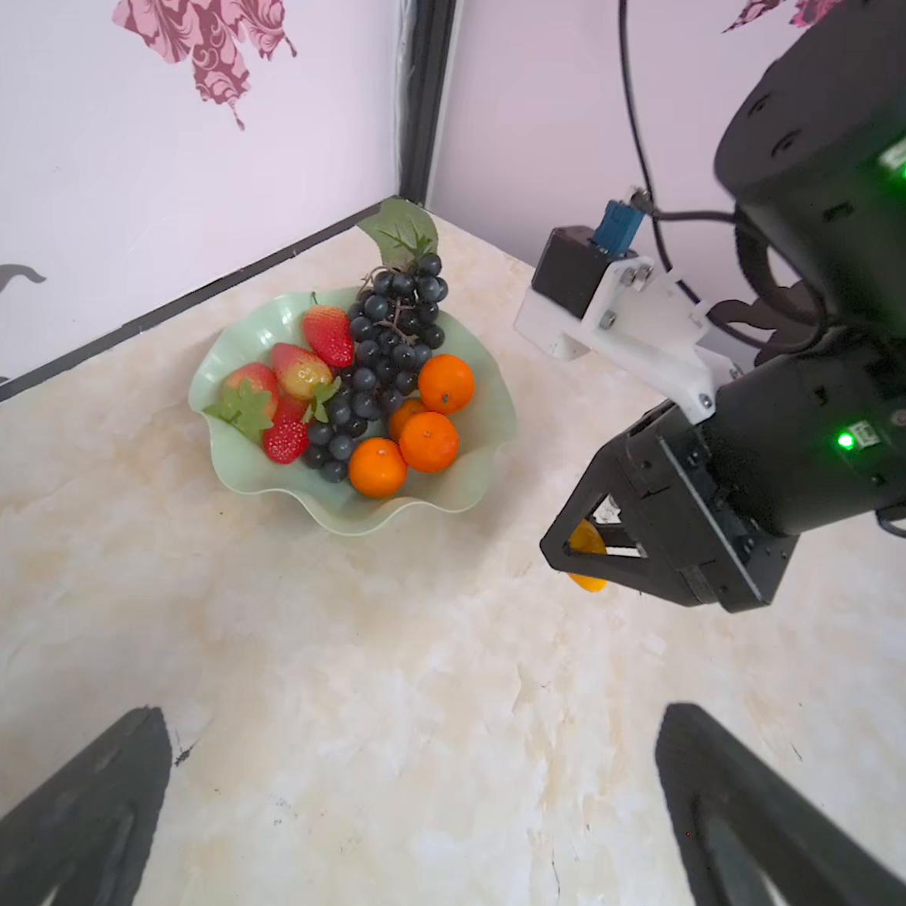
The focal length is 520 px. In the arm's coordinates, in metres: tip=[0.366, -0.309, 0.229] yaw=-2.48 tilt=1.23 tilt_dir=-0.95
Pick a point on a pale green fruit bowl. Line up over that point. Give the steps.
Pale green fruit bowl: pixel (248, 472)
Where the gripper would land: (353, 883)
Gap right in the picture ≈ -0.083 m
Gap up in the picture ≈ 0.196 m
Picture right, in the arm's axes = (cos(yaw), sin(yaw)) = (cos(-2.48), sin(-2.48)) = (-0.789, -0.614)
Picture up, in the arm's axes = (-sin(yaw), cos(yaw)) = (0.614, -0.789)
Move = gap right × picture right + gap up × picture up = -0.083 × (-0.789, -0.614) + 0.196 × (0.614, -0.789) = (0.186, -0.104) m
New position = tip + move = (0.366, -0.309) + (0.186, -0.104) = (0.552, -0.413) m
Distance to move = √(0.186² + (-0.104)²) = 0.213 m
Lined up before the move (within 0.02 m)? 0.213 ≥ 0.02, so no
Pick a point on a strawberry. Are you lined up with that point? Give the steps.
Strawberry: pixel (326, 323)
Where the gripper would land: (353, 883)
Gap right in the picture ≈ -0.042 m
Gap up in the picture ≈ 0.312 m
Picture right, in the arm's axes = (cos(yaw), sin(yaw)) = (cos(-2.48), sin(-2.48)) = (-0.789, -0.614)
Picture up, in the arm's axes = (-sin(yaw), cos(yaw)) = (0.614, -0.789)
Move = gap right × picture right + gap up × picture up = -0.042 × (-0.789, -0.614) + 0.312 × (0.614, -0.789) = (0.225, -0.220) m
New position = tip + move = (0.366, -0.309) + (0.225, -0.220) = (0.591, -0.529) m
Distance to move = √(0.225² + (-0.220)²) = 0.315 m
Lined up (within 0.02 m)? 0.315 ≥ 0.02, so no
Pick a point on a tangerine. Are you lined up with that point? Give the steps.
Tangerine: pixel (377, 466)
Where the gripper would land: (353, 883)
Gap right in the picture ≈ 0.003 m
Gap up in the picture ≈ 0.214 m
Picture right, in the arm's axes = (cos(yaw), sin(yaw)) = (cos(-2.48), sin(-2.48)) = (-0.789, -0.614)
Picture up, in the arm's axes = (-sin(yaw), cos(yaw)) = (0.614, -0.789)
Move = gap right × picture right + gap up × picture up = 0.003 × (-0.789, -0.614) + 0.214 × (0.614, -0.789) = (0.129, -0.171) m
New position = tip + move = (0.366, -0.309) + (0.129, -0.171) = (0.495, -0.480) m
Distance to move = √(0.129² + (-0.171)²) = 0.214 m
Lined up (within 0.02 m)? 0.214 ≥ 0.02, so no
